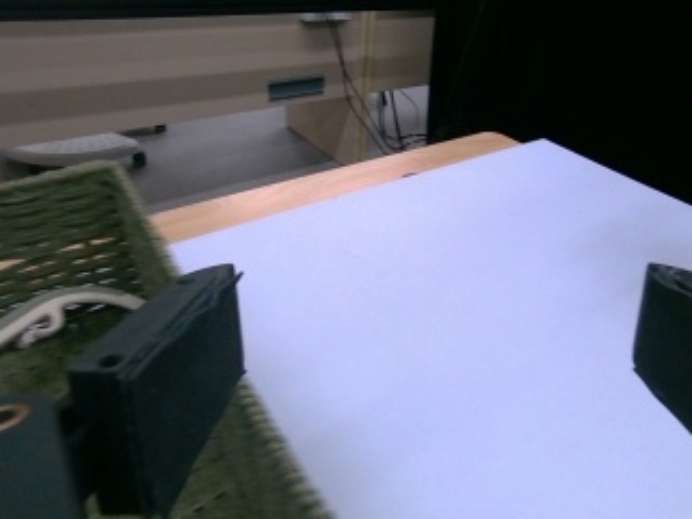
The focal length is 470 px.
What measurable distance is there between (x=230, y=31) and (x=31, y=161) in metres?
0.853

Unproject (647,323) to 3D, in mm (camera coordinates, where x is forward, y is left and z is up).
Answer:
(84, -58, -12)

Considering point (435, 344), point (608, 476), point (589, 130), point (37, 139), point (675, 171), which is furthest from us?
point (37, 139)

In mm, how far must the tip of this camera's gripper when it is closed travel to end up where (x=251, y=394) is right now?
97

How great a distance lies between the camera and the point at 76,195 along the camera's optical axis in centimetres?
32.0

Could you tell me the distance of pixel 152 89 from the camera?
1368 mm

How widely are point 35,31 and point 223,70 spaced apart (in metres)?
0.456

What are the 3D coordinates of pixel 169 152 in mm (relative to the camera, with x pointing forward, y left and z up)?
(1988, 713, 438)

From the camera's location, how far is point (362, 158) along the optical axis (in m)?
1.893

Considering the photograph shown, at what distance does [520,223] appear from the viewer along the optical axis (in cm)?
51.2

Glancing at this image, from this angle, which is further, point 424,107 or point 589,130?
point 424,107

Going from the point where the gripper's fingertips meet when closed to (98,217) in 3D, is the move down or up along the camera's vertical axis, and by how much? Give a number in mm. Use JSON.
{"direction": "up", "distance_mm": 36}

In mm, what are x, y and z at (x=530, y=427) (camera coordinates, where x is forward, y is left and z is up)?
(304, -124, -113)

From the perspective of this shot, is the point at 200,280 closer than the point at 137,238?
Yes

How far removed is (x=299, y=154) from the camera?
2.024 meters

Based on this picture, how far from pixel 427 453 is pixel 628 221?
15.99 inches

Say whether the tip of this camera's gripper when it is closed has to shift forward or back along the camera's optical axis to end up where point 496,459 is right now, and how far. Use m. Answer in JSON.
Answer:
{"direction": "forward", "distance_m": 0.174}

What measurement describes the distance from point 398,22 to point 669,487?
5.505ft

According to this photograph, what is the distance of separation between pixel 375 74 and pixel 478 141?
1086 mm

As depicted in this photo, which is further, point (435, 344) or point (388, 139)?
point (388, 139)

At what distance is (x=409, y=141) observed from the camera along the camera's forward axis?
201.4cm

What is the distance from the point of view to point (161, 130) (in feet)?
7.047

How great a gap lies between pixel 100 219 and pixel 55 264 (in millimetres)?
42

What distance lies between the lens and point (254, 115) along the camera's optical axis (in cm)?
234.9

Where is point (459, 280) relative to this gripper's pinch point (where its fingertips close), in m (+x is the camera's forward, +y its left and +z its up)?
(0.316, -0.086, -0.012)

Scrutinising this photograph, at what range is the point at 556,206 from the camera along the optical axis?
21.59 inches

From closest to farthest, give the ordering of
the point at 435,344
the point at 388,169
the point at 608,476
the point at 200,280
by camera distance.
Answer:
the point at 200,280 < the point at 608,476 < the point at 435,344 < the point at 388,169
